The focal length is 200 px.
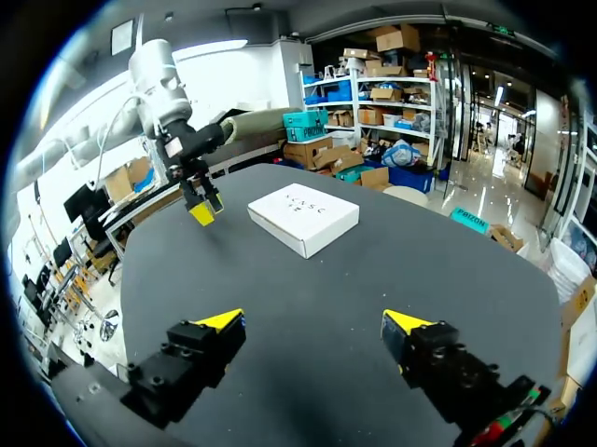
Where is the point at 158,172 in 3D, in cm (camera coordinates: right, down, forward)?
(-117.3, -50.0, 110.0)

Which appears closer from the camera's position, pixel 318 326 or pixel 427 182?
pixel 318 326

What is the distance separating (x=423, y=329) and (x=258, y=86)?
376.6 cm

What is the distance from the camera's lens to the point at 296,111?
1935 millimetres

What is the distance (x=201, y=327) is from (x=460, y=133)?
2590 mm

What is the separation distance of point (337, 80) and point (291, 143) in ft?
5.05

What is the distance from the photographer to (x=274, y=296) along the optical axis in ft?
0.93

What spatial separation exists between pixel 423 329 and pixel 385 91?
266.3 cm

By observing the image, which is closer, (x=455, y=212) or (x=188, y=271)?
(x=188, y=271)

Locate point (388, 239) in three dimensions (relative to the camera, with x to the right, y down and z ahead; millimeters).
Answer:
(149, 4, 357)

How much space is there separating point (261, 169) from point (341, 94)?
8.286 ft

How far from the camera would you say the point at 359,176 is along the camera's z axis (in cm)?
184.0

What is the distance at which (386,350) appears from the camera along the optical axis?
19.5 cm

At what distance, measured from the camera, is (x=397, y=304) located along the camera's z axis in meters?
0.24

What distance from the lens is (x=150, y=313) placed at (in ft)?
0.84

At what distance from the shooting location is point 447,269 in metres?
0.28

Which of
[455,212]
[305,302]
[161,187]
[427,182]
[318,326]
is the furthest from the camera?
[427,182]

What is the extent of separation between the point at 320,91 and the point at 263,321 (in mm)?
3759

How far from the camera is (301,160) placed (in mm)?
1972

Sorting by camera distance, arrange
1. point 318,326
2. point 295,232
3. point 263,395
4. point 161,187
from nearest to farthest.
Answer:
point 263,395
point 318,326
point 295,232
point 161,187

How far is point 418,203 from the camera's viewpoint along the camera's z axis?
1119 millimetres

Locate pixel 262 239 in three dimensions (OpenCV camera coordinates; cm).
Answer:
(-10.1, 0.4, 39.9)

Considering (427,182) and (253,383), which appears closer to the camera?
(253,383)
